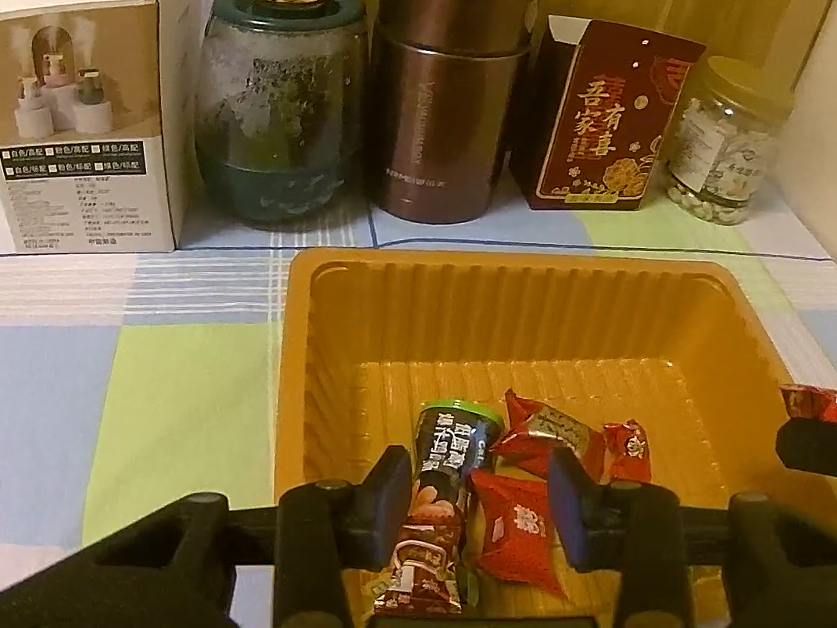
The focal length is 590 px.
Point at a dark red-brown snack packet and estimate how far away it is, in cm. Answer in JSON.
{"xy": [539, 428], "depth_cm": 28.5}
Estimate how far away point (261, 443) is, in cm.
28.4
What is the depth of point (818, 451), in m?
0.167
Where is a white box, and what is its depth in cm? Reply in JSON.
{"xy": [84, 57], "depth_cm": 24.7}
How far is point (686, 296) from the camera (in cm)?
35.6
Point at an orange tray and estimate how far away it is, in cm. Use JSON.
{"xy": [665, 346], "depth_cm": 37.4}
